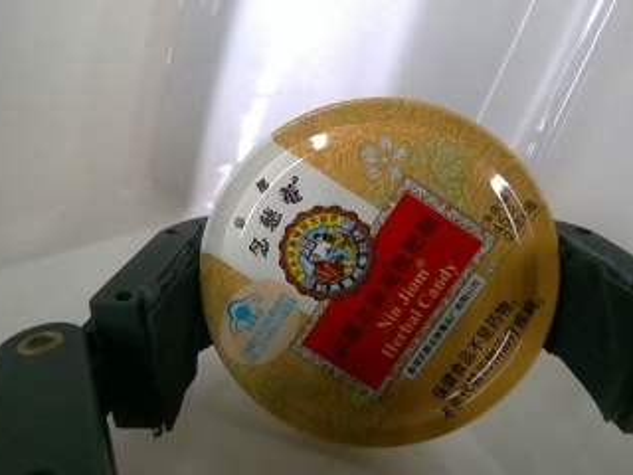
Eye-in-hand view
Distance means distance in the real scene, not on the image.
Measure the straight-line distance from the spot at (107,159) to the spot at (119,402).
about 13.7 cm
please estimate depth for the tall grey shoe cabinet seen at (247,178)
I don't see the tall grey shoe cabinet anywhere in the frame.
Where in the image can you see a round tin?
(378,272)
